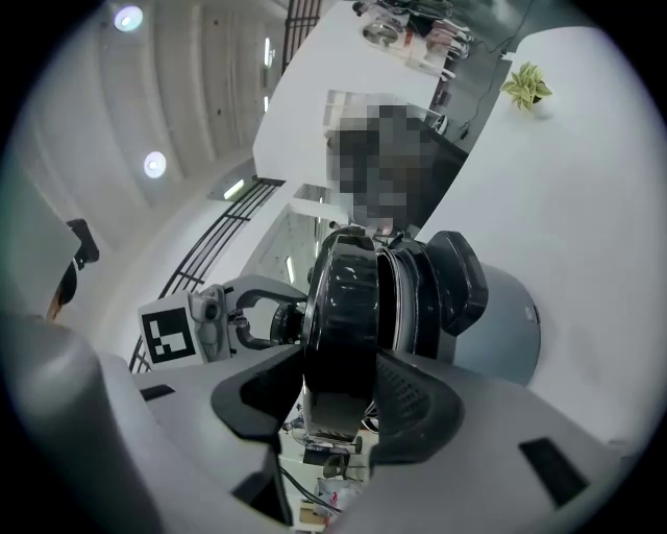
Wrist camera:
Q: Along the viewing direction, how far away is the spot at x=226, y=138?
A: 408 centimeters
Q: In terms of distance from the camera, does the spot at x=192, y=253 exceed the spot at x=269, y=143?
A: no
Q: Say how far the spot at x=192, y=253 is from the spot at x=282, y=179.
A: 295 centimeters
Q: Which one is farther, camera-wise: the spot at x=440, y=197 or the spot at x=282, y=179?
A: the spot at x=282, y=179
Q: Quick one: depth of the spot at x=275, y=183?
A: 413 centimeters
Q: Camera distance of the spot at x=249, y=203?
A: 363 centimeters
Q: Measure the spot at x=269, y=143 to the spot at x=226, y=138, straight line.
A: 319 centimeters
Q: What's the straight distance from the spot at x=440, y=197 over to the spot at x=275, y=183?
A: 476 centimeters
